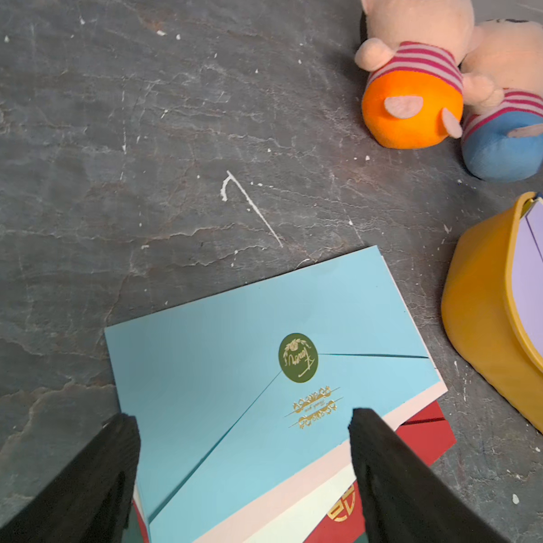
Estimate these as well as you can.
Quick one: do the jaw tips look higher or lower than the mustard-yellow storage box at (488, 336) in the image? Lower
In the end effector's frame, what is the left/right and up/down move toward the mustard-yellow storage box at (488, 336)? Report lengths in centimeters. Right: 18.7 centimetres / down: 6.6 centimetres
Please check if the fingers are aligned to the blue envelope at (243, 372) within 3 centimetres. No
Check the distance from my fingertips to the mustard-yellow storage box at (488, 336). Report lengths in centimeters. Around 23.3 centimetres
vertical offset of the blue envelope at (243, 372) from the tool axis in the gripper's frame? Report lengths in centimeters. Down: 6.1 centimetres
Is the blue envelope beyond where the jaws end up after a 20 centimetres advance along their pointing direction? No
